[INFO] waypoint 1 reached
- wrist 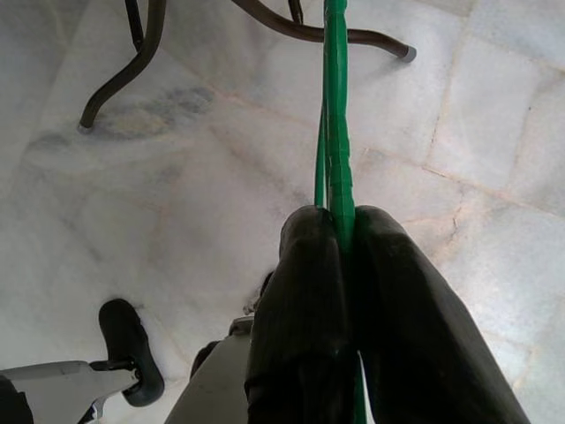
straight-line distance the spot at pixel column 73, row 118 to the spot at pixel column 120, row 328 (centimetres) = 39.3
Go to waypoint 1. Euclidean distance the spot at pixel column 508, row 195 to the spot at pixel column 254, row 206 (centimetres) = 43.2
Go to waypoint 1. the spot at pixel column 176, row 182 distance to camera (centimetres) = 63.7
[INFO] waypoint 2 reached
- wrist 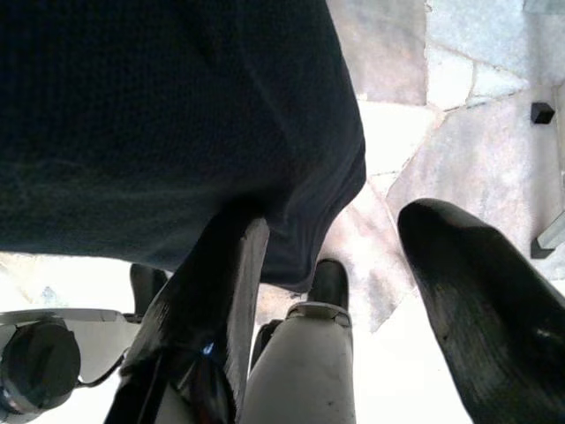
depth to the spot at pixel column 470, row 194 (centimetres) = 61.3
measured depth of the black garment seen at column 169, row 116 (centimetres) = 6.1
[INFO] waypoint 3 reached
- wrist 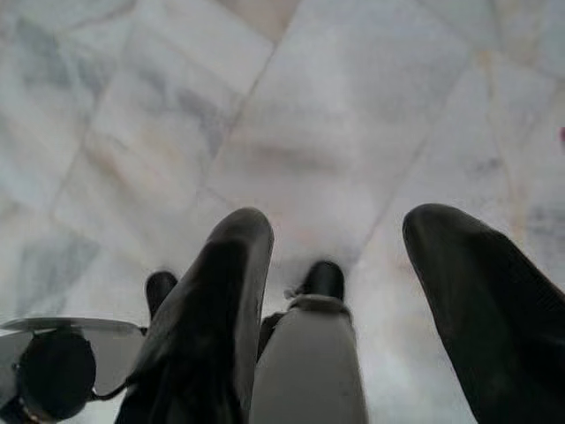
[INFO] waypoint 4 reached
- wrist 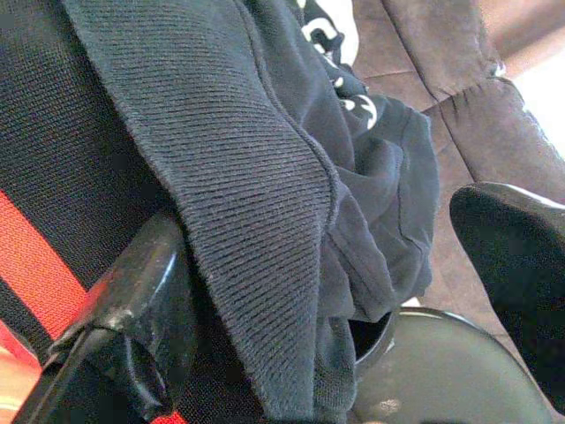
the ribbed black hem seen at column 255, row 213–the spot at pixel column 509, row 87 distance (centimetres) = 104.0
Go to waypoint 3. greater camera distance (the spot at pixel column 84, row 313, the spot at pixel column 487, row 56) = spot at pixel column 84, row 313
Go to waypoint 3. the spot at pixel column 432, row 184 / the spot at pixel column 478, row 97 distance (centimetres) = 16.7
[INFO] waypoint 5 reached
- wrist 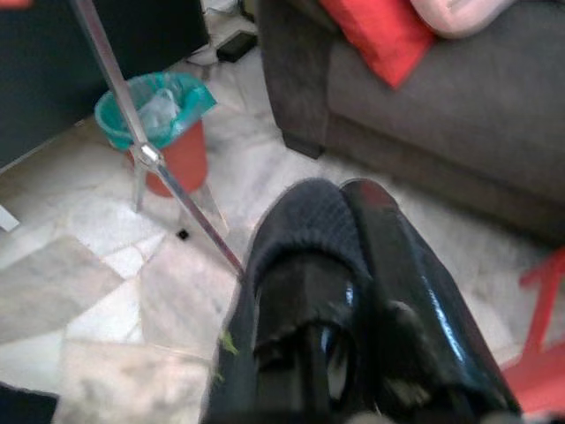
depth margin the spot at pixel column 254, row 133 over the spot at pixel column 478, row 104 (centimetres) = 53.4
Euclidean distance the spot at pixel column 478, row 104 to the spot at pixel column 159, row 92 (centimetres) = 75.9
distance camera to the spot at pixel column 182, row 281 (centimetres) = 85.1
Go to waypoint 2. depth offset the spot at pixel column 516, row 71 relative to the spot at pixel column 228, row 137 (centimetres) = 52.7
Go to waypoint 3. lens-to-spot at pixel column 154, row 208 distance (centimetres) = 68.5
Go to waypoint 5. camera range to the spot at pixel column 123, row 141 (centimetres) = 80.8
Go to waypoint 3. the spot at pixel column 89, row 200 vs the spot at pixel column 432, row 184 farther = spot at pixel column 89, row 200
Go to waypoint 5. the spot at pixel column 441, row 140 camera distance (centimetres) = 73.9
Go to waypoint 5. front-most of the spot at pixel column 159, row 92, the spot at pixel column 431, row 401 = spot at pixel column 431, row 401
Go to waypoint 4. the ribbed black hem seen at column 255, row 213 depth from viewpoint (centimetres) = 8.1
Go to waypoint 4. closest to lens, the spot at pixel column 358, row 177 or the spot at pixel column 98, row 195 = spot at pixel column 98, row 195
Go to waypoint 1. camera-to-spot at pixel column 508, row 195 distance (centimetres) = 60.1
